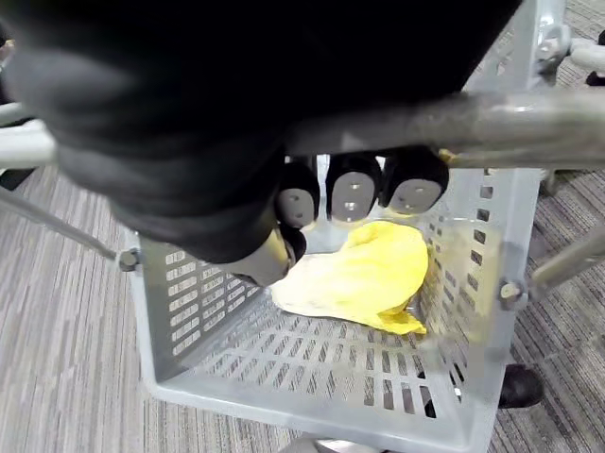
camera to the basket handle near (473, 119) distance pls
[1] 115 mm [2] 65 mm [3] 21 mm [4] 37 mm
2
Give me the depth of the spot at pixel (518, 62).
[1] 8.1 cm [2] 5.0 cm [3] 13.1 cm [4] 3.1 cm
3
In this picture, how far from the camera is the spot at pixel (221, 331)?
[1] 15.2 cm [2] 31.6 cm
2
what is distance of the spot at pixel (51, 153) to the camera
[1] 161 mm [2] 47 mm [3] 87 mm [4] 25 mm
3
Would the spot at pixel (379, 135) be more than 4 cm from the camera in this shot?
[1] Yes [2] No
1
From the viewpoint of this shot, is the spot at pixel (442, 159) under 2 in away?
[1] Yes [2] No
2
